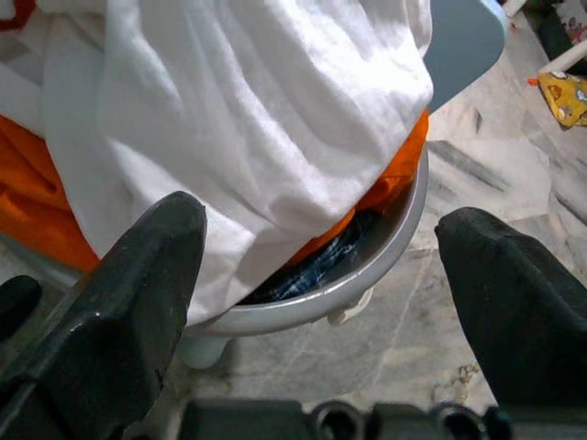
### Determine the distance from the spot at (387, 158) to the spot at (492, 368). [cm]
It's about 11.6 cm.

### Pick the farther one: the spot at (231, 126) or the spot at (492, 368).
The spot at (231, 126), by depth.

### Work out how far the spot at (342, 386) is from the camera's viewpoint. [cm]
Roughly 79.8 cm.

